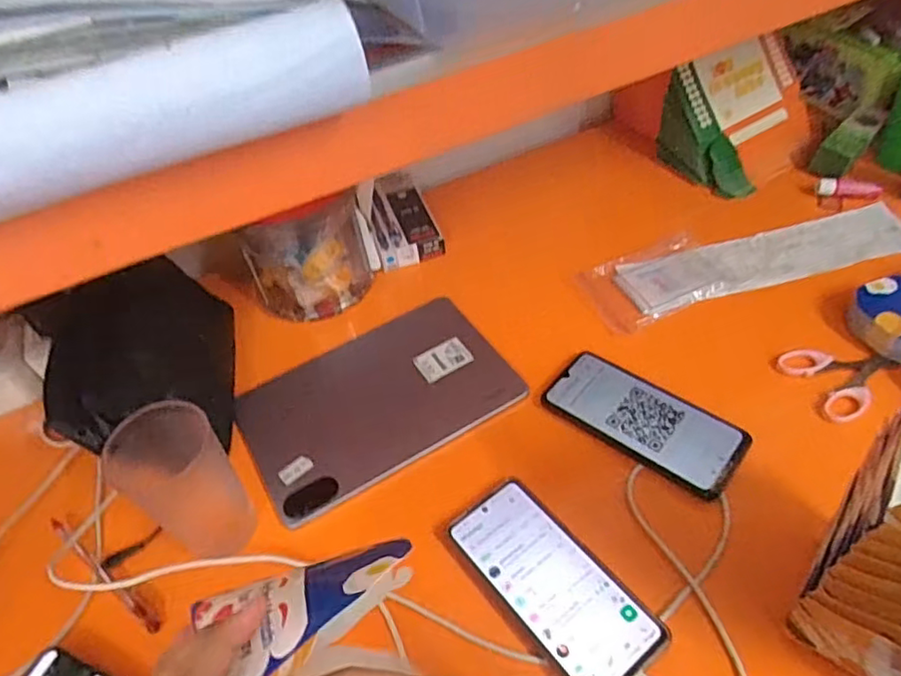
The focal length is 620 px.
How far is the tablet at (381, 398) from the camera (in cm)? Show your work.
Endpoints: (256, 468), (487, 340)
Real span ≈ 25.9 cm
Span in pixels = √((487 - 256)² + (468 - 340)²) = 264 px
Distance = focal length · real span / span in pixels = 620 · 25.9 / 264 = 60.8 cm
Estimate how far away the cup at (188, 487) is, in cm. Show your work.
Endpoints: (122, 421), (255, 529)
Real span ≈ 13.6 cm
Span in pixels = √((255 - 122)² + (529 - 421)²) = 171 px
Distance = focal length · real span / span in pixels = 620 · 13.6 / 171 = 49.3 cm
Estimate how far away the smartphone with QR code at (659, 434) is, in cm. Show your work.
Endpoints: (560, 373), (734, 470)
Real span ≈ 18.0 cm
Span in pixels = √((734 - 560)² + (470 - 373)²) = 199 px
Distance = focal length · real span / span in pixels = 620 · 18.0 / 199 = 56.1 cm
